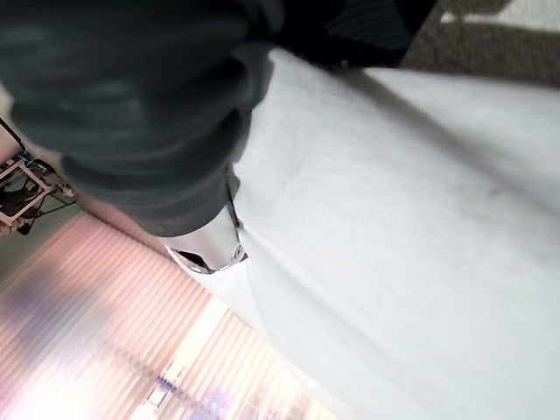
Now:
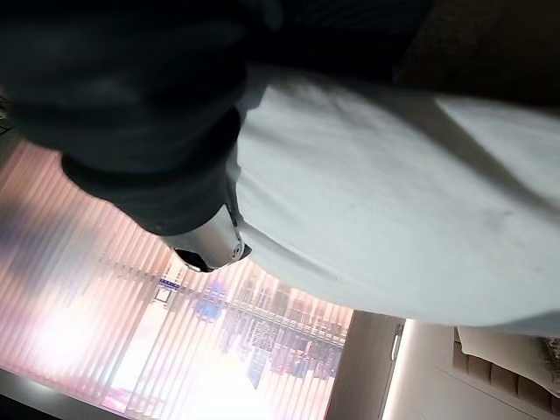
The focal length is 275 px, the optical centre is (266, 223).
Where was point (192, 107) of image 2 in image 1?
on the gripper
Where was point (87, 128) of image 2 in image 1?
on the gripper
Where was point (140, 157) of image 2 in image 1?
on the gripper
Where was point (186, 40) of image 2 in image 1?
on the gripper
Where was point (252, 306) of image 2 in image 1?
out of view
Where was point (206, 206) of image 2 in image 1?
on the gripper
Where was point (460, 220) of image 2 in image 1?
out of view
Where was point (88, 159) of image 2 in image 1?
on the gripper
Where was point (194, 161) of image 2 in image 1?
on the gripper
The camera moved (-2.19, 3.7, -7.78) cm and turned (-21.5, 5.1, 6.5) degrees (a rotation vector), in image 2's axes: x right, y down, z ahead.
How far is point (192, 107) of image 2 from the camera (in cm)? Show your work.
In image 1: it moves with the camera, so can't triangulate
Depth by eye ~ 7.4 cm
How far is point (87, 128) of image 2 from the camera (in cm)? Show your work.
In image 1: it moves with the camera, so can't triangulate
Depth by eye ~ 7.2 cm
